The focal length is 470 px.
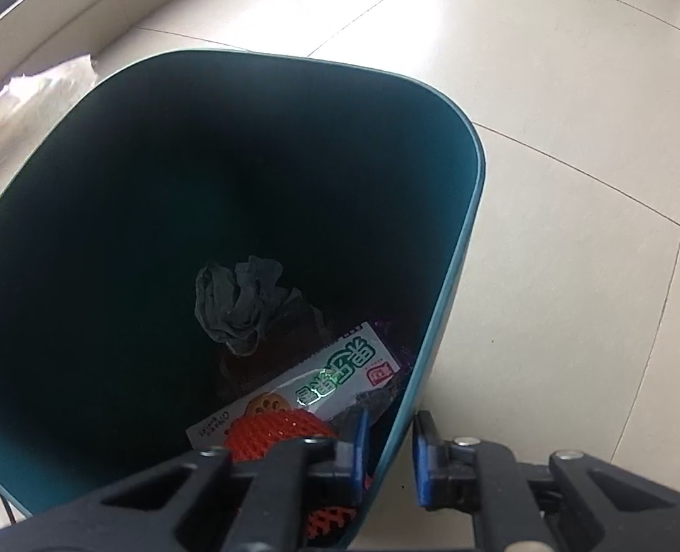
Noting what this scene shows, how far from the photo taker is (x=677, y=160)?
50.6 cm

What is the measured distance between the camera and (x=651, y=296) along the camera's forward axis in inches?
16.26

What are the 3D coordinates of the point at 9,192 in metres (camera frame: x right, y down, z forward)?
(-0.168, -0.045, 0.194)

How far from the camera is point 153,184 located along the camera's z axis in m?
0.269

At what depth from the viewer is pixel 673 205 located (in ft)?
1.539

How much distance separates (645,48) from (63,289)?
905 mm

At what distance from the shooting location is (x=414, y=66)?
0.637m

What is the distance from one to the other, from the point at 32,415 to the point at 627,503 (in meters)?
0.277

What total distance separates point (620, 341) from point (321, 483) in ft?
1.331

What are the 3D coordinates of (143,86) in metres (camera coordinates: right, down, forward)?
(-0.108, -0.102, 0.226)

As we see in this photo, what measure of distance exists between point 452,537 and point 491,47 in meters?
0.671

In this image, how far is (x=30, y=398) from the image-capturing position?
222 mm

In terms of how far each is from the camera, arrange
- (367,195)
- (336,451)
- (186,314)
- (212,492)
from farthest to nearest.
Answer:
(186,314) > (367,195) > (336,451) > (212,492)

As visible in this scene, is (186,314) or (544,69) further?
(544,69)

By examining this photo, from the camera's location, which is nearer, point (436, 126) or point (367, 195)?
point (436, 126)

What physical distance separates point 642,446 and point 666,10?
950 millimetres

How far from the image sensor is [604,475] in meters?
0.076

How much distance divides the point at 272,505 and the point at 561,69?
73.3 centimetres

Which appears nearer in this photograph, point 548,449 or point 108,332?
point 108,332

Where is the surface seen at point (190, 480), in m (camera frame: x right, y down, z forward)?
(-0.029, 0.037, 0.079)

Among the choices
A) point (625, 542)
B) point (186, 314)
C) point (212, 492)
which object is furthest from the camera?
point (186, 314)

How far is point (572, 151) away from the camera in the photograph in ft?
1.721

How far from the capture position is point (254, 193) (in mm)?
289
